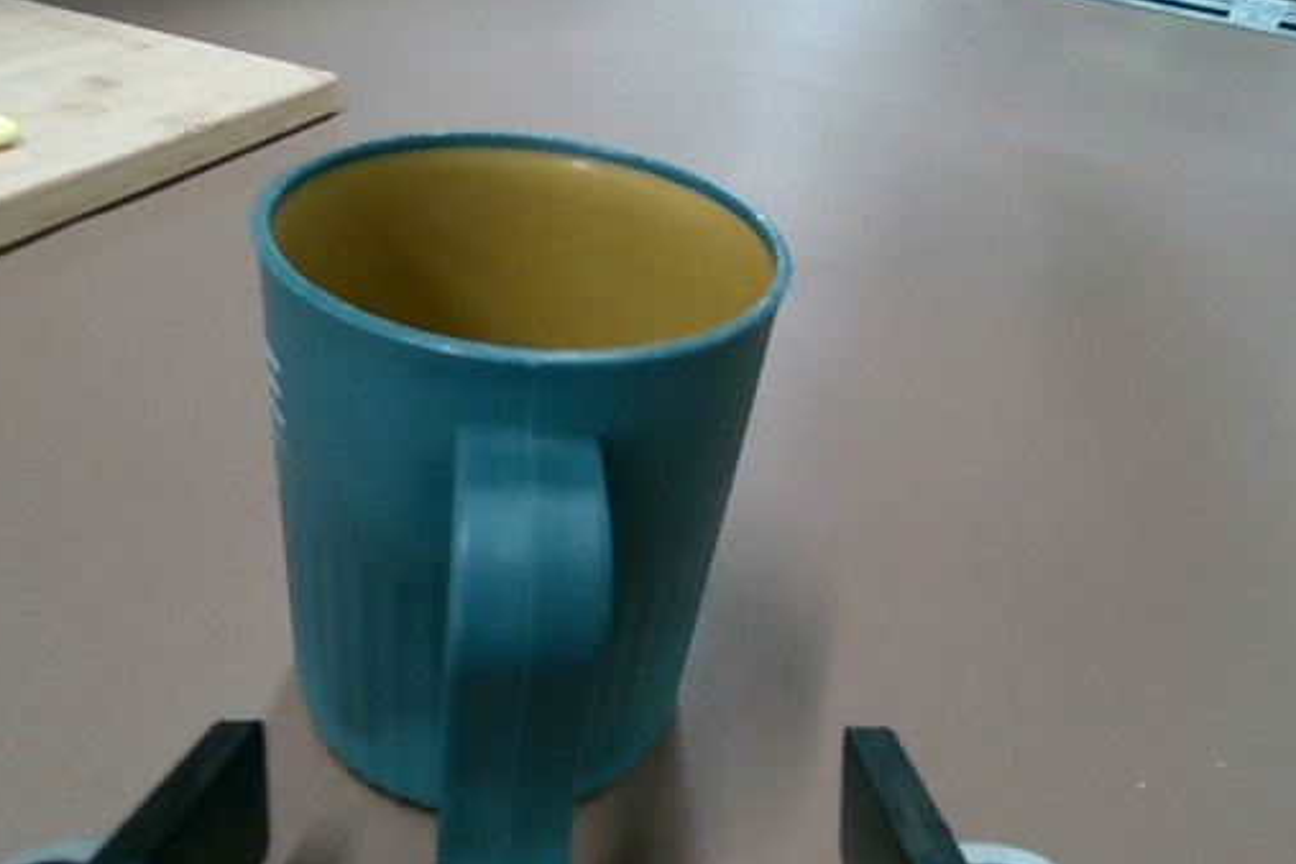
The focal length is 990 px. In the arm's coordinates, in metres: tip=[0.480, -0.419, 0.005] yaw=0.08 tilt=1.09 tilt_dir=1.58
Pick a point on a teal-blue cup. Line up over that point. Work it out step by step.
Teal-blue cup: pixel (520, 325)
Going straight down, the gripper lands at: (559, 743)
Gap right in the picture ≈ -0.014 m
Gap up in the picture ≈ 0.062 m
Picture right, in the arm's axes = (cos(yaw), sin(yaw)) = (cos(0.08), sin(0.08)) = (0.997, 0.080)
Picture up, in the arm's axes = (-sin(yaw), cos(yaw)) = (-0.080, 0.997)
Move = gap right × picture right + gap up × picture up = -0.014 × (0.997, 0.080) + 0.062 × (-0.080, 0.997) = (-0.019, 0.061) m
Target = tip + move = (0.480, -0.419) + (-0.019, 0.061) = (0.461, -0.358) m
Length of the move = √((-0.019)² + 0.061²) = 0.064 m
Already lined up (within 0.02 m)? 0.064 ≥ 0.02, so no
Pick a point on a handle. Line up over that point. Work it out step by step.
Handle: pixel (530, 573)
Going straight down, the gripper lands at: (559, 743)
Gap right in the picture ≈ -0.008 m
Gap up in the picture ≈ -0.024 m (measured parallel to the ground, though from here the point appears above the landing spot)
Picture right, in the arm's axes = (cos(yaw), sin(yaw)) = (cos(0.08), sin(0.08)) = (0.997, 0.080)
Picture up, in the arm's axes = (-sin(yaw), cos(yaw)) = (-0.080, 0.997)
Move = gap right × picture right + gap up × picture up = -0.008 × (0.997, 0.080) + (-0.024) × (-0.080, 0.997) = (-0.006, -0.025) m
Target = tip + move = (0.480, -0.419) + (-0.006, -0.025) = (0.474, -0.444) m
Length of the move = √((-0.006)² + (-0.025)²) = 0.026 m
Already lined up (within 0.02 m)? 0.026 ≥ 0.02, so no
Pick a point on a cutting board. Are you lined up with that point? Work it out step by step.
Cutting board: pixel (121, 108)
Going straight down, the gripper lands at: (559, 743)
Gap right in the picture ≈ -0.187 m
Gap up in the picture ≈ 0.283 m
Picture right, in the arm's axes = (cos(yaw), sin(yaw)) = (cos(0.08), sin(0.08)) = (0.997, 0.080)
Picture up, in the arm's axes = (-sin(yaw), cos(yaw)) = (-0.080, 0.997)
Move = gap right × picture right + gap up × picture up = -0.187 × (0.997, 0.080) + 0.283 × (-0.080, 0.997) = (-0.209, 0.267) m
Target = tip + move = (0.480, -0.419) + (-0.209, 0.267) = (0.271, -0.152) m
Length of the move = √((-0.209)² + 0.267²) = 0.339 m
Lined up (within 0.02 m)? 0.339 ≥ 0.02, so no
